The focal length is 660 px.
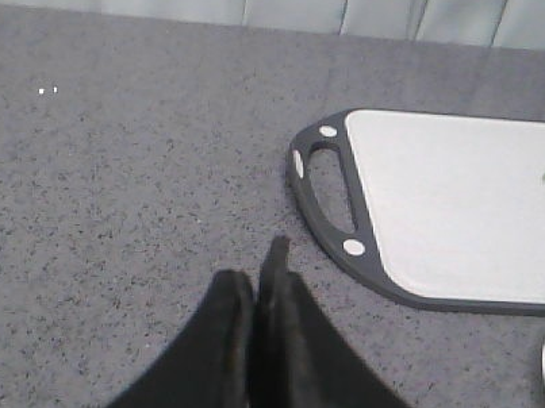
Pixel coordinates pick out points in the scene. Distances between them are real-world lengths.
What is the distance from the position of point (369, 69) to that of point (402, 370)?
1.282ft

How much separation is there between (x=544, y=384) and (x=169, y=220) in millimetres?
264

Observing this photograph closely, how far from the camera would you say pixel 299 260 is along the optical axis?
1.528 feet

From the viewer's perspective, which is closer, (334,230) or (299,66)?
(334,230)

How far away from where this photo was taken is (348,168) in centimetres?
54.8

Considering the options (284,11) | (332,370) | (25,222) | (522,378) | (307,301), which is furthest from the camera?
(284,11)

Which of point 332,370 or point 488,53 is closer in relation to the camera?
point 332,370

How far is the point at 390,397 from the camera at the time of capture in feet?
0.27

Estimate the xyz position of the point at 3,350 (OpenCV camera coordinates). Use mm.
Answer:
(-151, 82, 378)

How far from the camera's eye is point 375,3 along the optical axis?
0.74 meters

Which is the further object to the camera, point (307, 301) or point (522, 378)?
point (522, 378)

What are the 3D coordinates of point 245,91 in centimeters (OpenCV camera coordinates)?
(-2.6, -11.0, 63.7)

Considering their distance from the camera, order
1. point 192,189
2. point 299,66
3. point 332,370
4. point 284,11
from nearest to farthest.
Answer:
1. point 332,370
2. point 192,189
3. point 299,66
4. point 284,11

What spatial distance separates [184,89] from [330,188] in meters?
0.19

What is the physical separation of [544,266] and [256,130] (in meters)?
0.26

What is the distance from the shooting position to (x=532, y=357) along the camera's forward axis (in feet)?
1.39

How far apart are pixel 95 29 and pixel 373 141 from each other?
329 millimetres

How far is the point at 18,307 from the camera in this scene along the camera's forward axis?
0.40 metres

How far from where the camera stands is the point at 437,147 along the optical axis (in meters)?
0.59

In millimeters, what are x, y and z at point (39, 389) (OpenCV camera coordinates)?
(-124, 99, 362)

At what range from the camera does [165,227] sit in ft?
1.55

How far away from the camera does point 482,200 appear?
53.7 centimetres

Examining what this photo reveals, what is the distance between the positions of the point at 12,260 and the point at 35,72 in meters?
0.25
